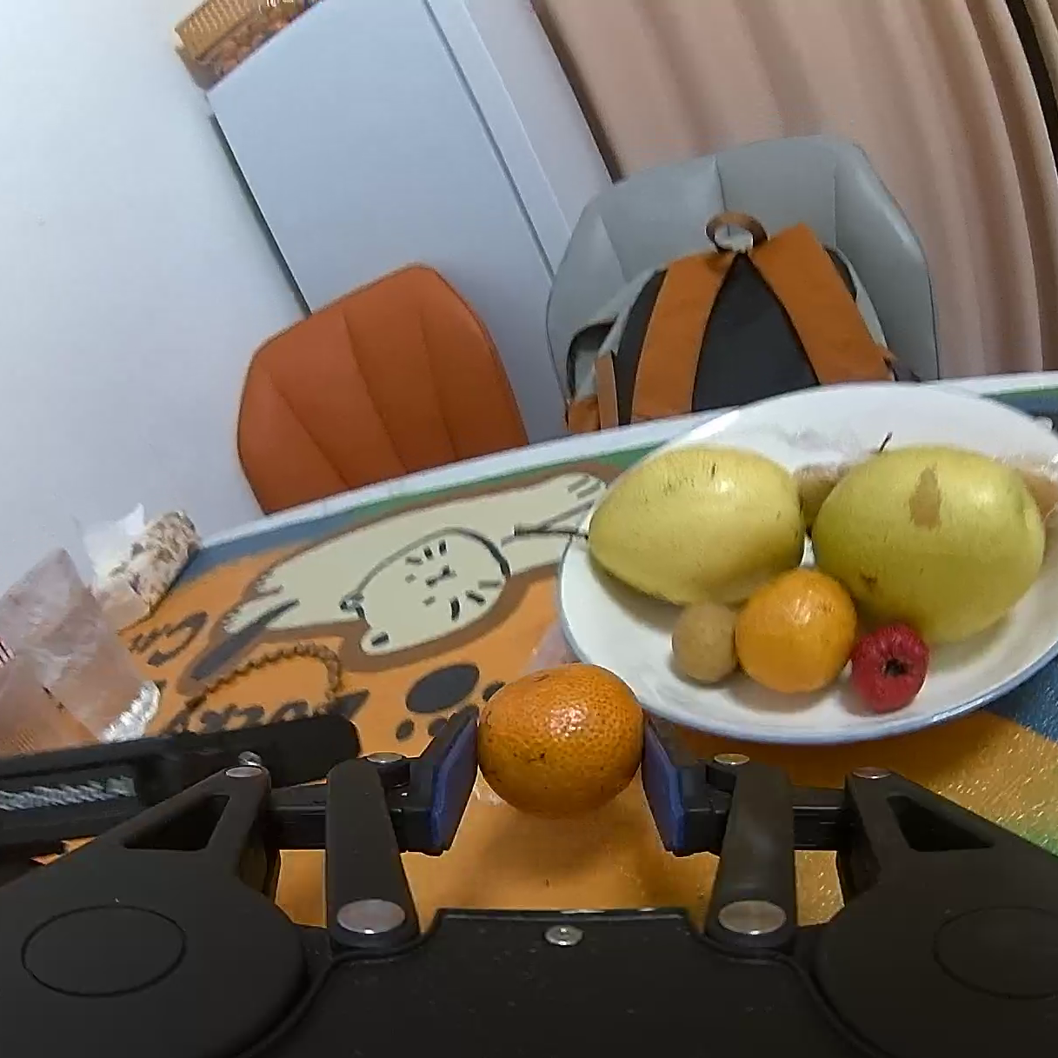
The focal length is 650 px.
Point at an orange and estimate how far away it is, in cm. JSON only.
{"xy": [561, 731], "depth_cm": 12.6}
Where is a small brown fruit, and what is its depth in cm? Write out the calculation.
Pixel: (701, 642)
Endpoints: (704, 603), (704, 682)
Apparent size = 682 - 603 = 79 px
Actual size ≈ 2.7 cm
Depth = focal length × actual size / apparent size = 650 × 2.7 / 79 = 22.2 cm
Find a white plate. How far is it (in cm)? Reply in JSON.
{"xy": [619, 629], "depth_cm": 23.0}
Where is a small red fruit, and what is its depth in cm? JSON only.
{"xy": [889, 657], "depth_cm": 16.9}
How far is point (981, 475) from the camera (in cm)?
15.6
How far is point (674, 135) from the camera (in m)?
1.135
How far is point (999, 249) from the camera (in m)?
1.026
